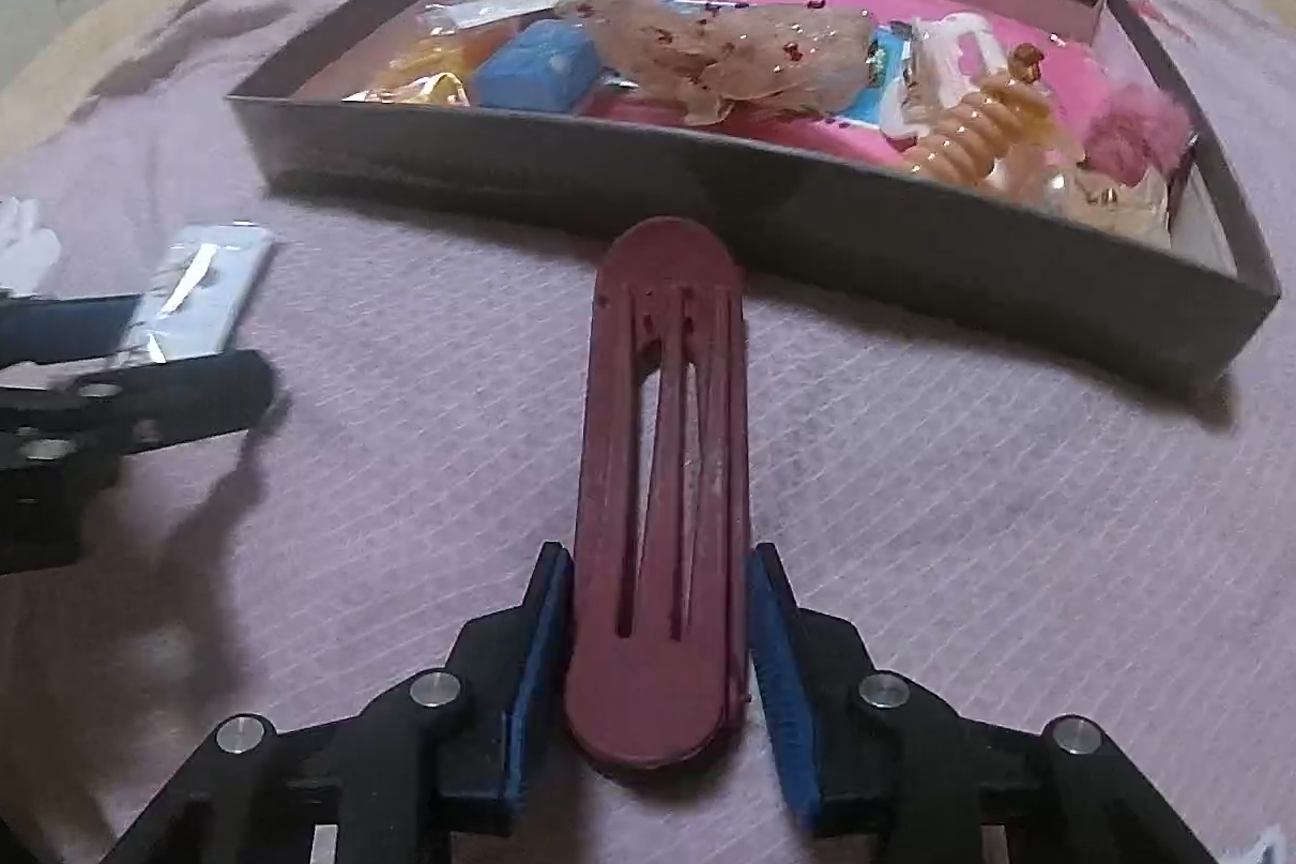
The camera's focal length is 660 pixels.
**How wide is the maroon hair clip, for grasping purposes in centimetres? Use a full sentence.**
For the maroon hair clip, the width is 3.0 centimetres.

